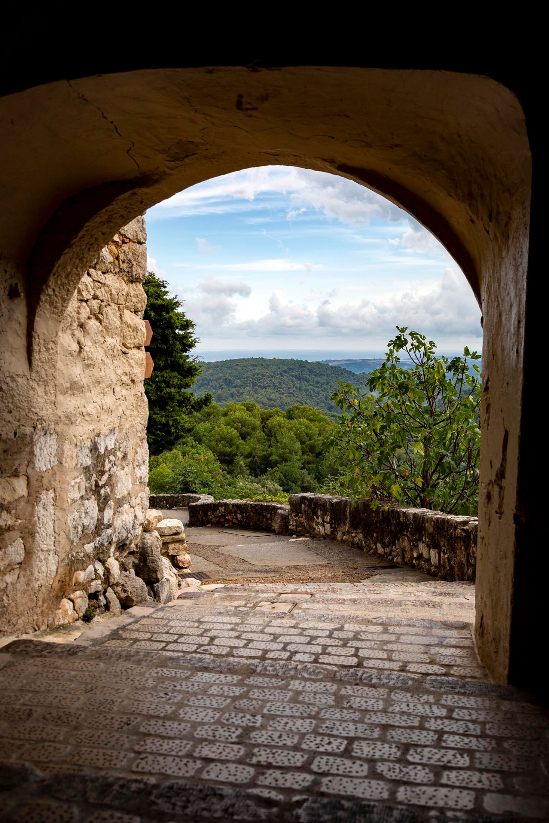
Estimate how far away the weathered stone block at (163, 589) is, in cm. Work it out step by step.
Edge pixels: (163, 578), (163, 604)
Real span ≈ 18.2 cm
Span in pixels = 604 − 578 = 26 px
Focal length ≈ 630 px
Depth = focal length × real span ÷ span in pixels = 630 × 18.2 ÷ 26 = 441.0 cm
